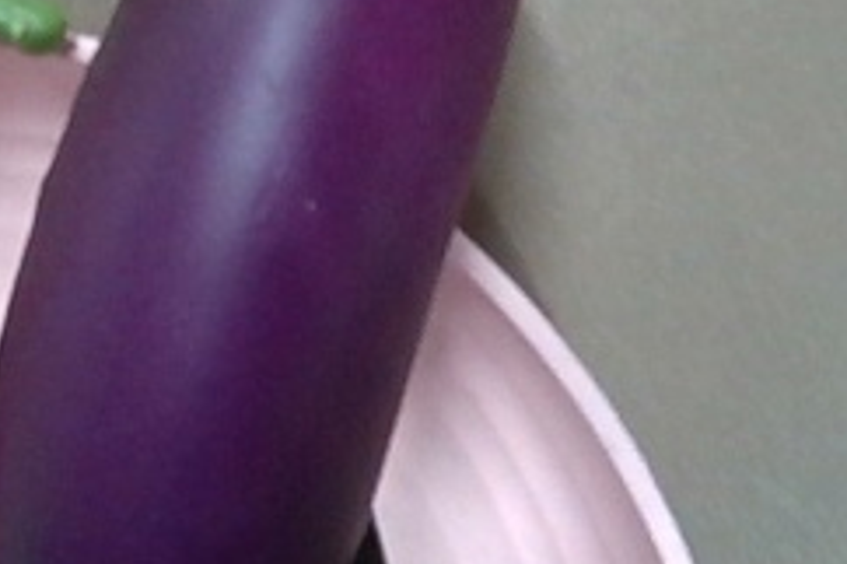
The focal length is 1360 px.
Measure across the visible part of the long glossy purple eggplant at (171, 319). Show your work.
Physical size ≈ 3.5 cm
Edge pixels: (19, 280), (405, 380)
Size in pixels = √((405 − 19)² + (380 − 280)²) = 399 px
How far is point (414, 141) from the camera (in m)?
0.11
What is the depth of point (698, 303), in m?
0.18
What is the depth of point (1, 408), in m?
0.12
